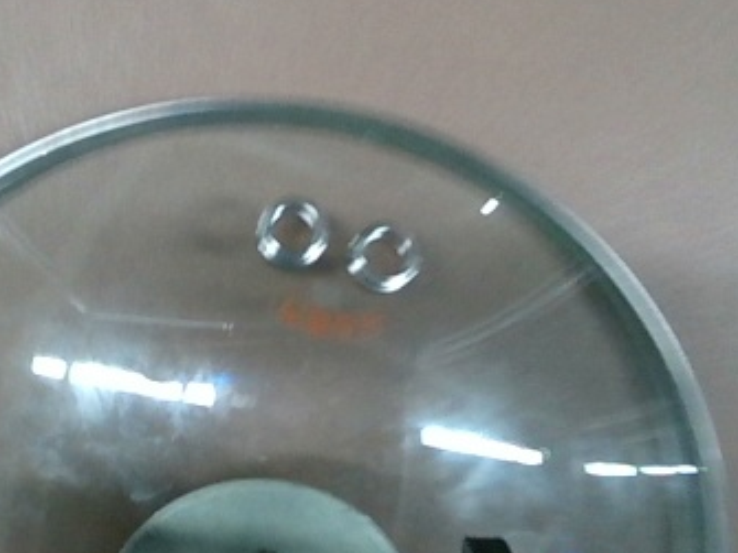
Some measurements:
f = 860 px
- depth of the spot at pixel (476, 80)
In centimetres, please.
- 22.1 cm
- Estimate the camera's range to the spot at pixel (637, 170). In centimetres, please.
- 23.1 cm
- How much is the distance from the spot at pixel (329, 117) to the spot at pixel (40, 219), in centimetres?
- 7.6 cm
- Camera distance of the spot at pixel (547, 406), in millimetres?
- 229 mm
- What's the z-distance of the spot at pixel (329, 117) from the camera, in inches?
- 8.4 in
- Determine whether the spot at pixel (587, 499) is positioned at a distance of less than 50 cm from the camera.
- yes
